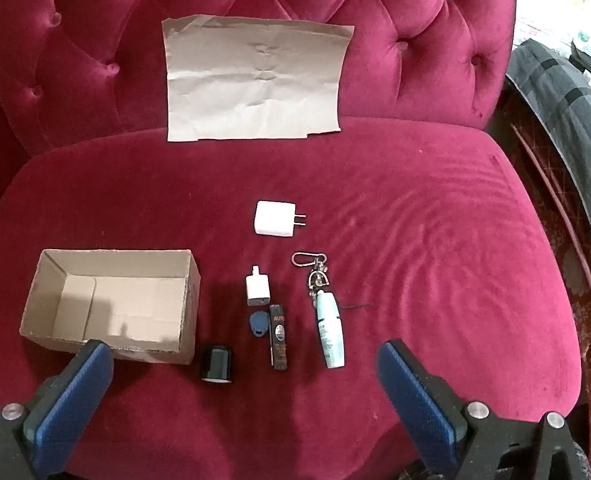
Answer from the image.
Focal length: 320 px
[request] Can you tell how far the dark stick near (278, 337) is from the camera? Report lengths in mm. Just the number.
[reply] 359
[request] Can you tell how far the black cap near (216, 363) is from the camera? Report lengths in mm. Just the number.
[reply] 318
[request] Can you tell how far the blue key fob near (257, 322) is from the camera? Report lengths in mm. Just the number.
[reply] 373
[request] Can you tell how far the small white plug near (257, 287) is from the camera? Report lengths in mm. Just the number.
[reply] 377
[request] Can you tell how far the brown paper sheet near (255, 80) is from the camera? Report lengths in mm. Just the number.
[reply] 515
[request] Can you tell how far the keychain near (328, 326) is from the camera? Report lengths in mm. Just the number.
[reply] 359
[request] Tell me the depth offset from the point at (448, 439) to the point at (91, 314). Report lengths in mm. Just the number.
[reply] 286
[request] How far off is the large white charger near (276, 219) from whoever took this picture? Report lengths in mm. Just the number.
[reply] 423
